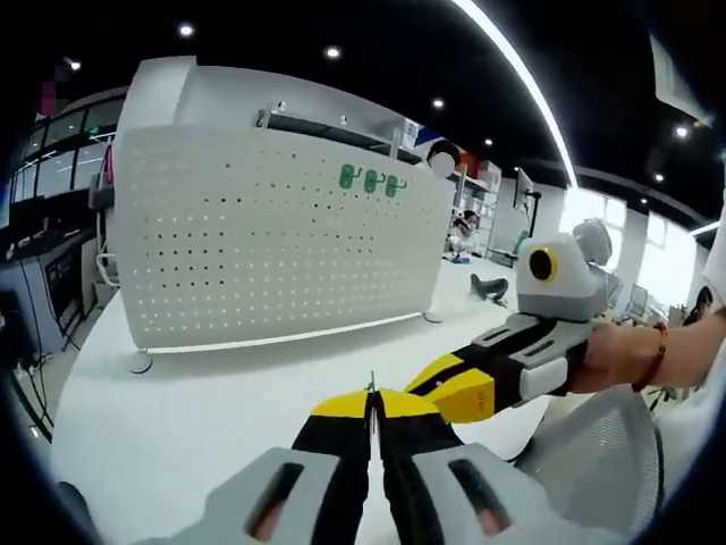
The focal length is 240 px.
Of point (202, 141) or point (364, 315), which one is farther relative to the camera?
point (364, 315)

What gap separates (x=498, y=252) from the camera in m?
2.10

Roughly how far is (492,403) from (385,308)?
0.47 meters

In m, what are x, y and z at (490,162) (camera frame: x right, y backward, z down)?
(2.622, -4.266, -2.475)

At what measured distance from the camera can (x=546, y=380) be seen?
0.10 meters

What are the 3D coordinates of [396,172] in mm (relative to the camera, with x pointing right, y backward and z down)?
(56, -454, -216)

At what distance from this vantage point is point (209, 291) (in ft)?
1.07

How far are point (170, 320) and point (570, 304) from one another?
1.640 feet

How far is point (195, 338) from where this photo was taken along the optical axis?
329mm

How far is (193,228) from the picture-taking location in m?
0.28

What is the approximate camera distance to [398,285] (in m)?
0.57

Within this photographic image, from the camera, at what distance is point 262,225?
0.35 metres

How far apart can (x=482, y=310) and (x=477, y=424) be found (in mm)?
540

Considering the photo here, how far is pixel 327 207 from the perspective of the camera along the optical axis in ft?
1.31

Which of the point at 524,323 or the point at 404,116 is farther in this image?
the point at 404,116

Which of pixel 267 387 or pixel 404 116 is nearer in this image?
pixel 267 387

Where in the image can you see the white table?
(170, 432)

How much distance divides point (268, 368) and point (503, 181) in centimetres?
587.3
